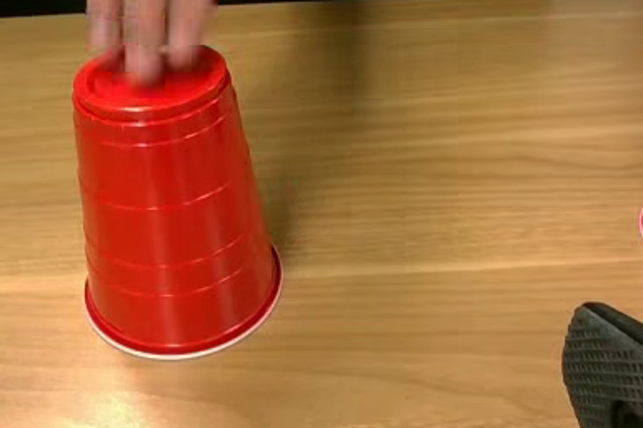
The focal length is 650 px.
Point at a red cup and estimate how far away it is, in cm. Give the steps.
Pixel: (184, 267)
Edges: (84, 212), (257, 197)
Size in the image = sqrt((257 - 84)^2 + (212 - 197)^2) = 174 px
Real size ≈ 7.2 cm
Depth = focal length * real size / size in the image = 650 * 7.2 / 174 = 26.9 cm
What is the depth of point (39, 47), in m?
0.567
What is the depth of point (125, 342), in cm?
28.5
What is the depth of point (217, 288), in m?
0.275
